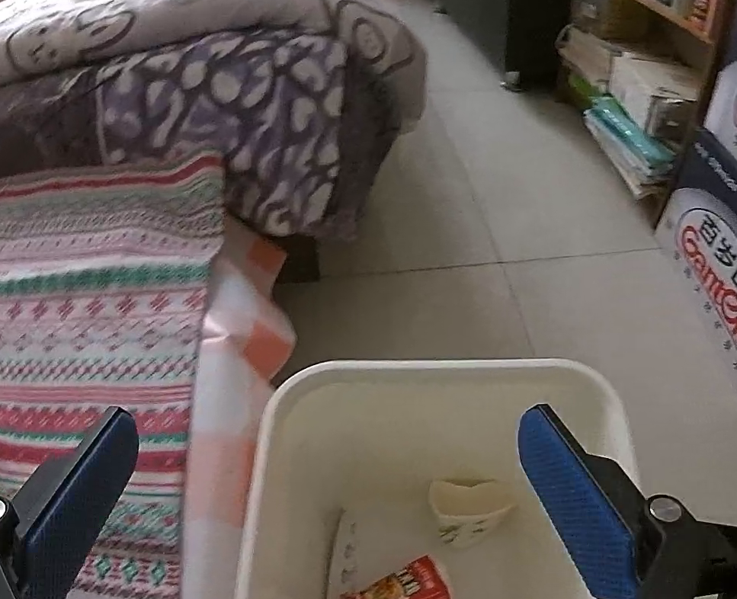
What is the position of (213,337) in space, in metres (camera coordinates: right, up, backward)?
(-0.105, -0.027, -0.308)

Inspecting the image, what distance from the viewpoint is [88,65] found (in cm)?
44.3

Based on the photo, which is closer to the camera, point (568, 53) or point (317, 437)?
point (317, 437)

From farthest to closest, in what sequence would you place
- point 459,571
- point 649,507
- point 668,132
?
point 668,132 → point 459,571 → point 649,507

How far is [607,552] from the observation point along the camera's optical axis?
0.067 metres

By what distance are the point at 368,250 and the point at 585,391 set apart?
0.492 metres

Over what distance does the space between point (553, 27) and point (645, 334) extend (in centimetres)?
75.1

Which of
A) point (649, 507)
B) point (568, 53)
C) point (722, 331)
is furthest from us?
point (568, 53)

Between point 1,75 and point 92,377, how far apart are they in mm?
497

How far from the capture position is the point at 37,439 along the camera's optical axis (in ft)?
0.825

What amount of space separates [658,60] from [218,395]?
0.981 m

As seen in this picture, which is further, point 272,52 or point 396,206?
point 396,206

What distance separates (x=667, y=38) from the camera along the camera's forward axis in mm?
791

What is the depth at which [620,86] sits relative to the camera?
2.411 feet

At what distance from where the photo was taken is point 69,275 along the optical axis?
0.331 metres

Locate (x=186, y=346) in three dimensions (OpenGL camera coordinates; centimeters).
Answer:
(-12.3, -3.2, -30.1)

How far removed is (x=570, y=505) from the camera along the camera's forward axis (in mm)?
83

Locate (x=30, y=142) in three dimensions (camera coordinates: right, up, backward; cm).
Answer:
(-39.4, 18.3, -42.5)

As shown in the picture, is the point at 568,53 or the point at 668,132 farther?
the point at 568,53

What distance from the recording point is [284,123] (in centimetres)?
43.4

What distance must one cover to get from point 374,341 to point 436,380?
0.333m

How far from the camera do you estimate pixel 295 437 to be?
294 millimetres

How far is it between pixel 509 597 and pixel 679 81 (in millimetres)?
866
